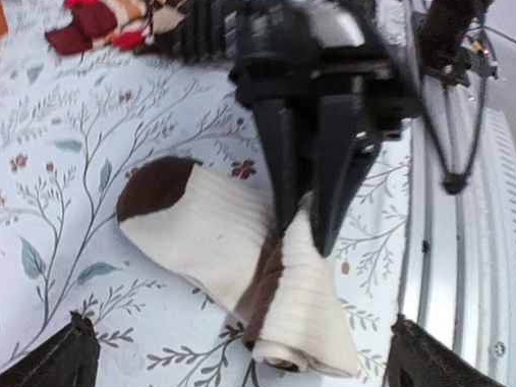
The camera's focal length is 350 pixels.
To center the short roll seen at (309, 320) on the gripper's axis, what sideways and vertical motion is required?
right: 2.9 cm and down: 3.0 cm
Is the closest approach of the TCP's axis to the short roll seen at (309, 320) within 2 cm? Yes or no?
no
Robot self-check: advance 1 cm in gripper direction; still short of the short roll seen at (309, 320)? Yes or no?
yes
